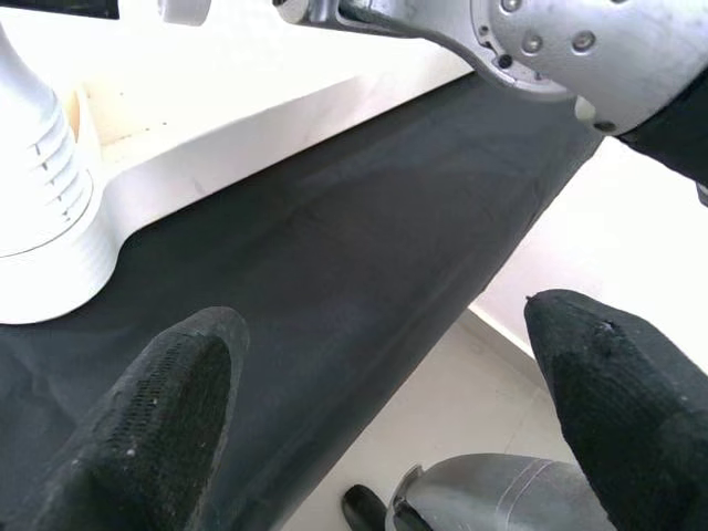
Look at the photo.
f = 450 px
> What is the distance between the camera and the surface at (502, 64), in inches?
5.4
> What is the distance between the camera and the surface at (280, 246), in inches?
8.4
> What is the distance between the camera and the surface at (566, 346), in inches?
3.3
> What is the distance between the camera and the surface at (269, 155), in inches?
9.5
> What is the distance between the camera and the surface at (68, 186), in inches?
5.8
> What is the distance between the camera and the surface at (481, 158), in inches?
11.6
